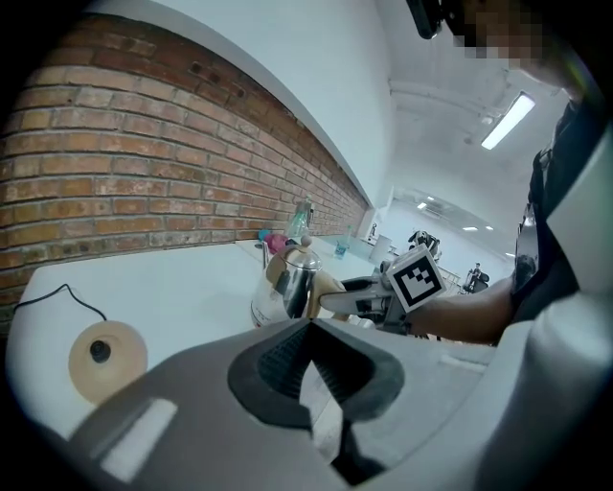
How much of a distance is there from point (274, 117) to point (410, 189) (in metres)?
3.126

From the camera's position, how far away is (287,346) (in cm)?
7.8

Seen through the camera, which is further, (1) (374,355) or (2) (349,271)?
(2) (349,271)

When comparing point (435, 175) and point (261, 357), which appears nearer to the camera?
point (261, 357)

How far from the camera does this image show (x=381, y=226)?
553.5cm

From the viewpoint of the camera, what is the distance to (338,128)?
745 mm

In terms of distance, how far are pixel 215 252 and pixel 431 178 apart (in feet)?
11.822

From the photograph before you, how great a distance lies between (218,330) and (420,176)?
143.48 inches

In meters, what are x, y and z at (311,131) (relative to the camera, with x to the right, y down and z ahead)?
(0.012, -0.643, 0.700)

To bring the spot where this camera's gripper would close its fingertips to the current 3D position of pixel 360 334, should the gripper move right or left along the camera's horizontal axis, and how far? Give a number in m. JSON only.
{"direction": "right", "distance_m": 0.023}

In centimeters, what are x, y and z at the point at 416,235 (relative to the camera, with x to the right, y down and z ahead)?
(152.7, -13.7, 180.5)

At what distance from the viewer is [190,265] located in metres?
0.394

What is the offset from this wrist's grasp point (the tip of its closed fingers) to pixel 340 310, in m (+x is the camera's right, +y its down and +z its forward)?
(0.046, 0.061, 0.129)

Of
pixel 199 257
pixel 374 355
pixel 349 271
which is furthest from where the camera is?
pixel 349 271

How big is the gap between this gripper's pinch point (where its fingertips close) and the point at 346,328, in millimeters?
26

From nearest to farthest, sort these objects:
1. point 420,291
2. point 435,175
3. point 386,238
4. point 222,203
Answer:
1. point 420,291
2. point 222,203
3. point 386,238
4. point 435,175

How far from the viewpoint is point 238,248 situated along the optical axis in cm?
61.6

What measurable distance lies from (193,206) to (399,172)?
353.3 cm

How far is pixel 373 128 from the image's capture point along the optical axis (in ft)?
3.950

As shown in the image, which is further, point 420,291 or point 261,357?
point 420,291

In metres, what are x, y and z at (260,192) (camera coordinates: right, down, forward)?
(-0.248, -0.263, 0.678)

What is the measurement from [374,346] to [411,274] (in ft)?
0.490

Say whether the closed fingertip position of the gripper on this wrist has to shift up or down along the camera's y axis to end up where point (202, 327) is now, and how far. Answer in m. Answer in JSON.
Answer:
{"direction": "down", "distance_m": 0.120}

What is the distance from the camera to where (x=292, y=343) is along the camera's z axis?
8.3cm

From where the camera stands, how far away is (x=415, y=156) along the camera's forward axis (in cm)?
238.8

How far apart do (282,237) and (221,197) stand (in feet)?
1.107

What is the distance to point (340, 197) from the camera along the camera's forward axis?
1534mm
